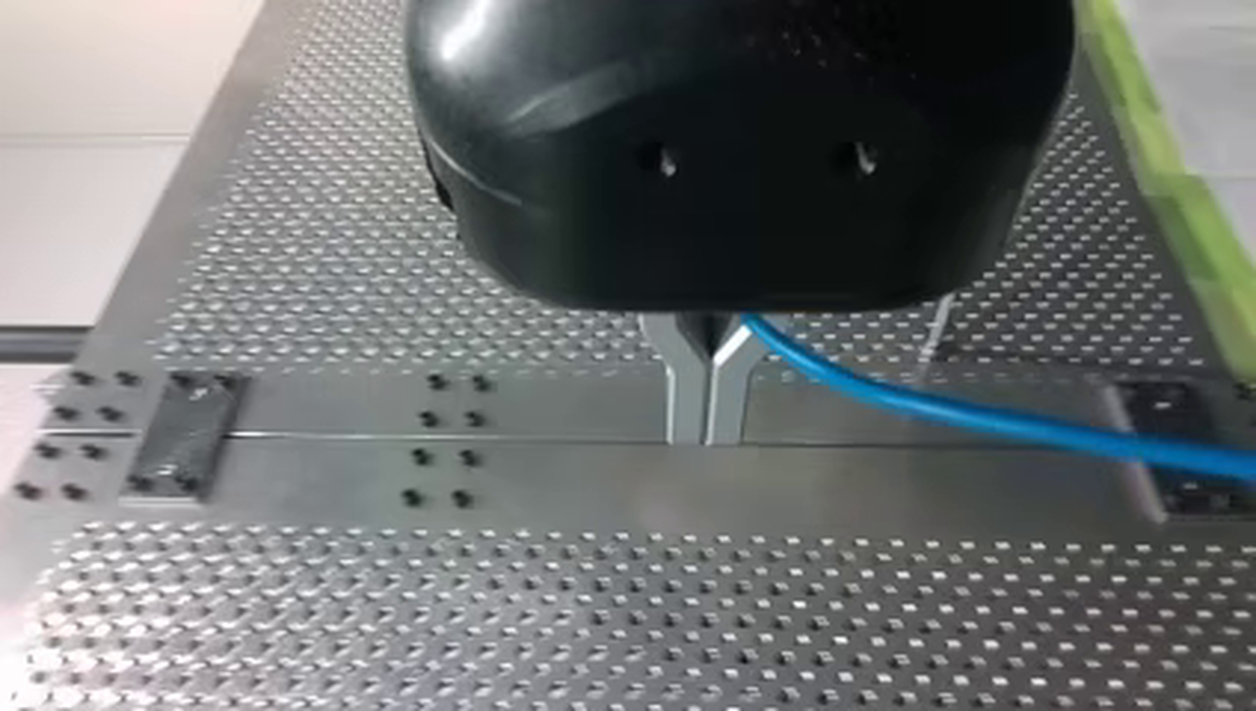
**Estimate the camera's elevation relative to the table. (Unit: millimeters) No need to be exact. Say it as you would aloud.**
four hundred seventy-three millimetres

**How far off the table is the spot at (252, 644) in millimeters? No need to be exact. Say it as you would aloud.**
zero millimetres

